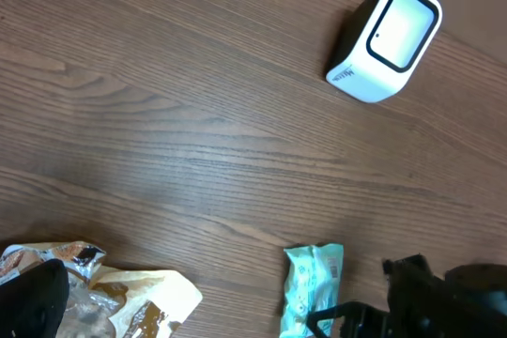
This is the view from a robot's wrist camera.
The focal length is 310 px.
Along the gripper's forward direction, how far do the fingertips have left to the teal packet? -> 21.8 centimeters.
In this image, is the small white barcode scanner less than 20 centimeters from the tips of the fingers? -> No.
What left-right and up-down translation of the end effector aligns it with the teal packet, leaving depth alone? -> 11.3 centimeters to the right, 23.7 centimeters down.
